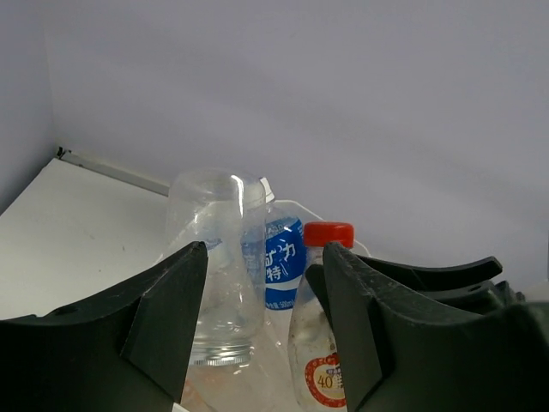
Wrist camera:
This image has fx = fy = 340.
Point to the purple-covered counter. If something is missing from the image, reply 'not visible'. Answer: not visible
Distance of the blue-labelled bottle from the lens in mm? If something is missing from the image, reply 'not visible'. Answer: Approx. 296 millimeters.
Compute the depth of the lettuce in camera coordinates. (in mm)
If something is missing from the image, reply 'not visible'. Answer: not visible
